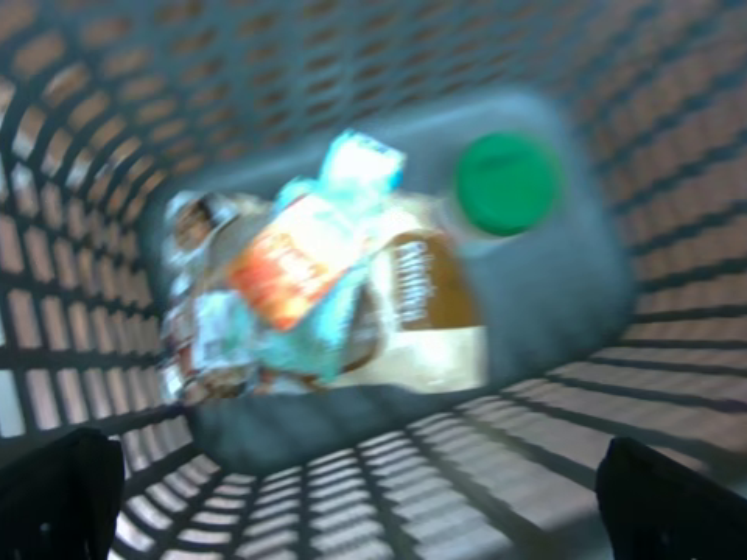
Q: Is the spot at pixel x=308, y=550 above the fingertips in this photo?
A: No.
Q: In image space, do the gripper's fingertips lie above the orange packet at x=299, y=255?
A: No.
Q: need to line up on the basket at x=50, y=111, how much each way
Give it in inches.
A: About 6.3 inches to the left and 1.5 inches up.
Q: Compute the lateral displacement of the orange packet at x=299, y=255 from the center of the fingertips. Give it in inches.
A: Looks like 1.4 inches to the left.
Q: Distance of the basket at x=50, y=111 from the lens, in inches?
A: 10.3 inches from the camera.
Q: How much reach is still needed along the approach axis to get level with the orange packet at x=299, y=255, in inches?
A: Close to 9.0 inches.
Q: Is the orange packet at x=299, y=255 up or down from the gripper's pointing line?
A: In the tool frame, pointing straight at the orange packet at x=299, y=255 requires the gripper to move down.
